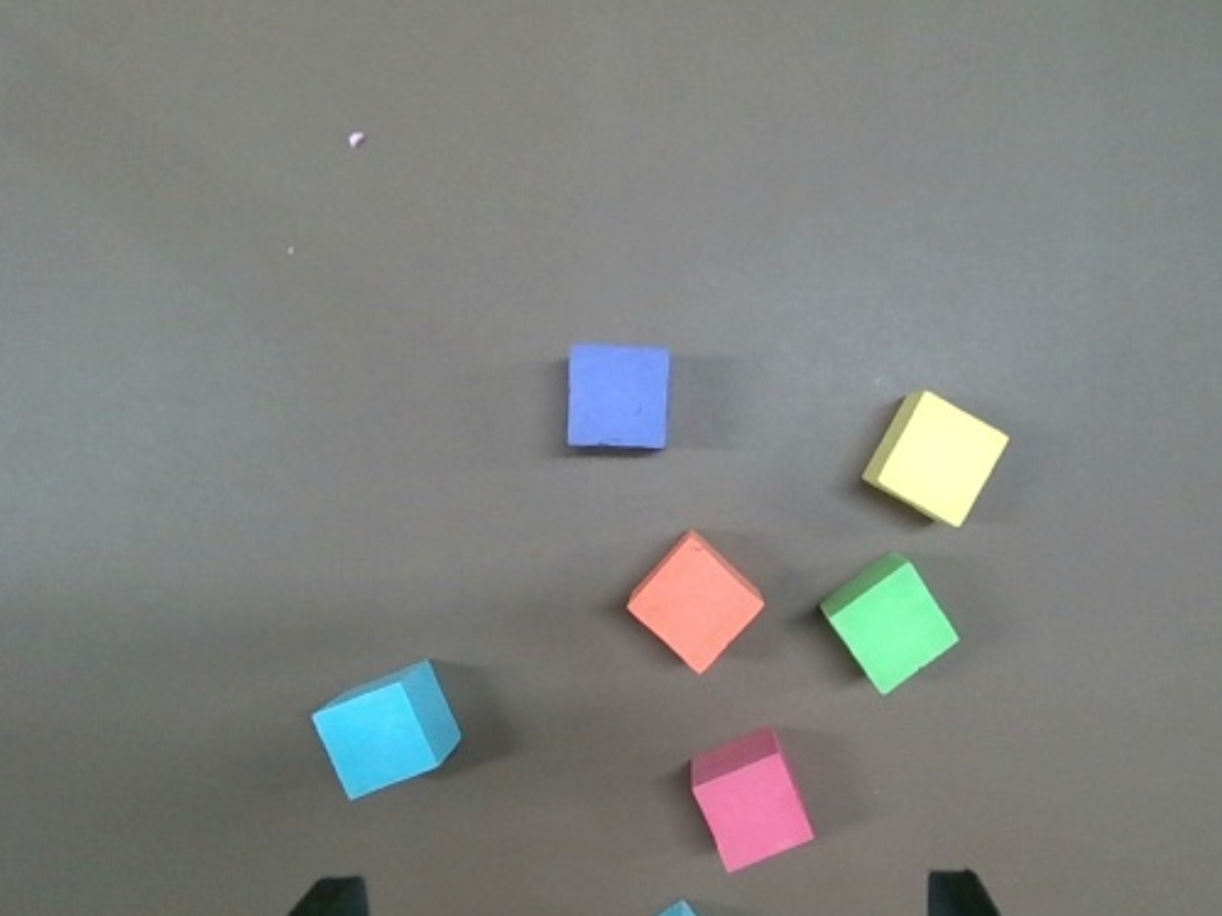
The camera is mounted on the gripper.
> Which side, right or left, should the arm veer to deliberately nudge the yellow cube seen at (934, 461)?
right
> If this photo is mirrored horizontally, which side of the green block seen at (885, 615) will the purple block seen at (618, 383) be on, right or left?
right
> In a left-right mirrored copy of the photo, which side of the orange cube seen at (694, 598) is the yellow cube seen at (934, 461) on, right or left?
left
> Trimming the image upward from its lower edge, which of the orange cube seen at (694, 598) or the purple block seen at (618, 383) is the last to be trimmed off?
the purple block
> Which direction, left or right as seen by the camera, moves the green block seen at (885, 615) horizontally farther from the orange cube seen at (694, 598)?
right
